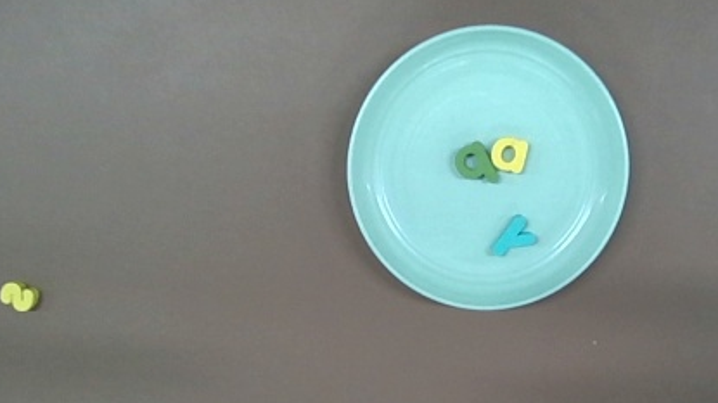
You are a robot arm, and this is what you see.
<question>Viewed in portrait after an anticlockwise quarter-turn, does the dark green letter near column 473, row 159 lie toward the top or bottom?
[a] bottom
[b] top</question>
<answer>[b]</answer>
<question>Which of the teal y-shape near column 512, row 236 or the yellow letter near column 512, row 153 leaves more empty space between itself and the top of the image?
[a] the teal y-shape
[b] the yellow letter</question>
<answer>[a]</answer>
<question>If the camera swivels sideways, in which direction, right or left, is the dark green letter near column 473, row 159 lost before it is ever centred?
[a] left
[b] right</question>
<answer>[a]</answer>
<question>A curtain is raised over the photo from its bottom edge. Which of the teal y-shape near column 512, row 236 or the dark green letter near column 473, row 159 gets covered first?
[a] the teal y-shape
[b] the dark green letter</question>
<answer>[a]</answer>
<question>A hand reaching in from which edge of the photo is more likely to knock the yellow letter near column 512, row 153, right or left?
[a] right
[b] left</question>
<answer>[a]</answer>
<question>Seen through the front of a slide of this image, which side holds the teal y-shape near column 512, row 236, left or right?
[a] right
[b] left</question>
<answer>[a]</answer>
